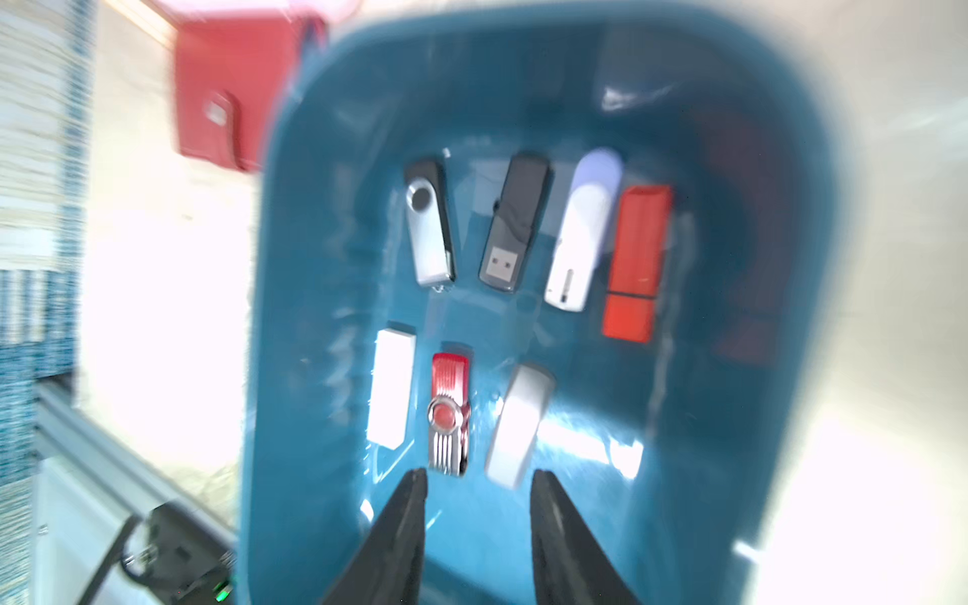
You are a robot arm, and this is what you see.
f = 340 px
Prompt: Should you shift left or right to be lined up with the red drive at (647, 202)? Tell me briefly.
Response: Right, judging by the image.

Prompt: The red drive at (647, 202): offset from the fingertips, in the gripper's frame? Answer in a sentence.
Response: It's 6.3 cm to the right, 6.1 cm up and 6.9 cm forward in the gripper's frame.

